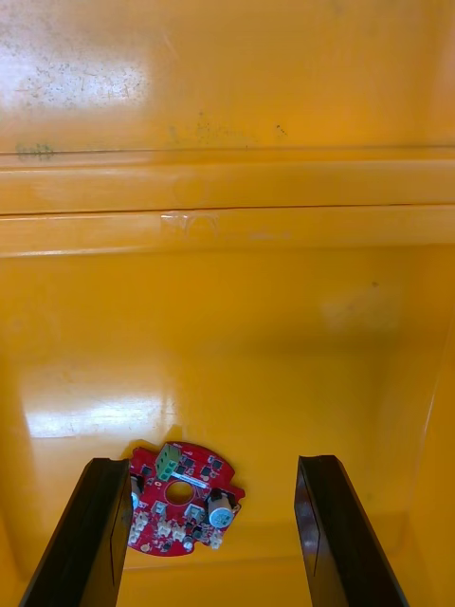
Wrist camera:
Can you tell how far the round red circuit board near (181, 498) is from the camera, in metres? The round red circuit board near (181, 498) sits about 0.258 metres away.
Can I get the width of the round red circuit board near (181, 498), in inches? I'd put it at 2.8 inches.
